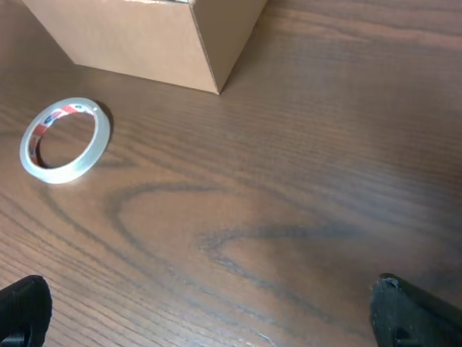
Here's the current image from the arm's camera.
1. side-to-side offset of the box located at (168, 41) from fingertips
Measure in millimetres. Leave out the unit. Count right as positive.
-34
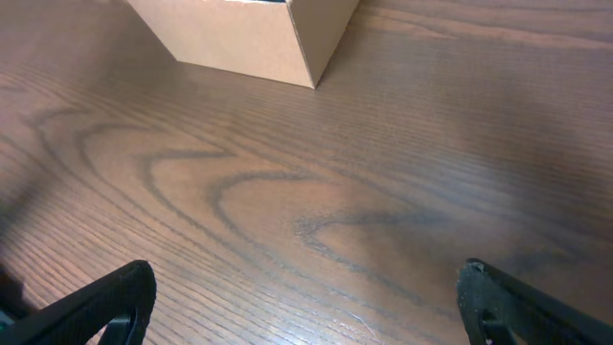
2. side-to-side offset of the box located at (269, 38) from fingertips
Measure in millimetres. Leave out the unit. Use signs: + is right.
-32
